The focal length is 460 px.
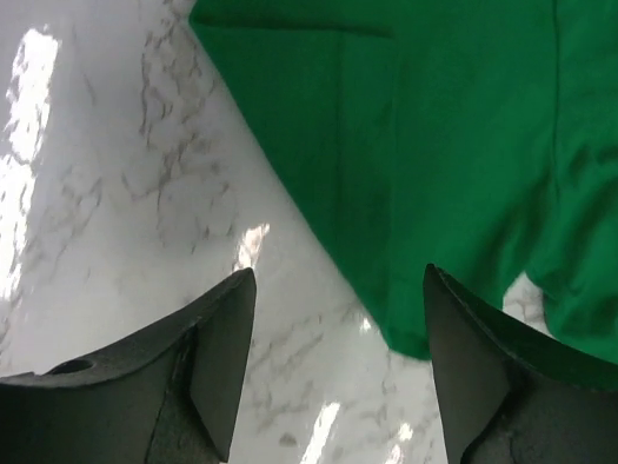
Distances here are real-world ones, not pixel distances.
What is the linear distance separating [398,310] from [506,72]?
10.7 centimetres

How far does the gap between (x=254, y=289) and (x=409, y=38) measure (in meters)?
0.10

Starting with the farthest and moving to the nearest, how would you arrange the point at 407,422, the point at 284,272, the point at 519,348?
1. the point at 407,422
2. the point at 284,272
3. the point at 519,348

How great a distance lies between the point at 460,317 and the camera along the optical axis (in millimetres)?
101

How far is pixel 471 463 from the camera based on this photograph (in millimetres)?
93

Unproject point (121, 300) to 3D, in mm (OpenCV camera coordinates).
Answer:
(-63, 23, 161)

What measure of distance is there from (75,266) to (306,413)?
11.9 cm

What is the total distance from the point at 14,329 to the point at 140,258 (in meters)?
0.04

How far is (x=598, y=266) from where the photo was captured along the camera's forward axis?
0.23m

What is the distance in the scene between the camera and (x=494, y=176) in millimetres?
189

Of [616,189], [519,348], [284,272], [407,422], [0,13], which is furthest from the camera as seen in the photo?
[407,422]

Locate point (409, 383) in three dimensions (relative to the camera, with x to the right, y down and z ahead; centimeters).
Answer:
(5.0, 7.5, 22.7)

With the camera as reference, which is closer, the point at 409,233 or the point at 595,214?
the point at 409,233

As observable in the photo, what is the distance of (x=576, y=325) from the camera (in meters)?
0.24

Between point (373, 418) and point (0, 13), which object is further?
point (373, 418)

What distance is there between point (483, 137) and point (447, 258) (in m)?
0.05

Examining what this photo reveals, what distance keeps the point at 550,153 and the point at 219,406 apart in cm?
17.0

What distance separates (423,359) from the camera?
22.0 cm

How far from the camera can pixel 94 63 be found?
13.0 centimetres

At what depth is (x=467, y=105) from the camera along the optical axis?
17.1 centimetres

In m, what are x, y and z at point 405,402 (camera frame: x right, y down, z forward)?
(0.049, 0.086, 0.231)

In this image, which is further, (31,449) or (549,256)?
(549,256)

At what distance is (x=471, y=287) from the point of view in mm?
209
